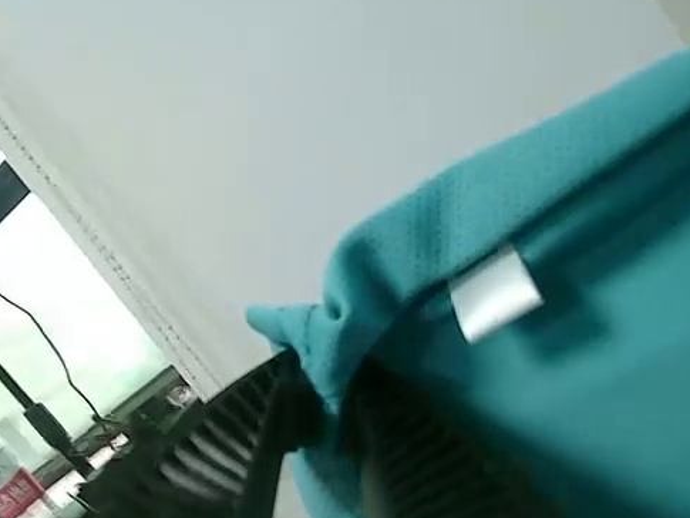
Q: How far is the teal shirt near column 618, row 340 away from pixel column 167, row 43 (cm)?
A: 58.3 cm or so.
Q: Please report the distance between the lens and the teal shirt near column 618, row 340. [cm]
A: The camera is 12.4 cm from the teal shirt near column 618, row 340.
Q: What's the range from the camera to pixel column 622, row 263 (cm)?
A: Depth: 12.4 cm.
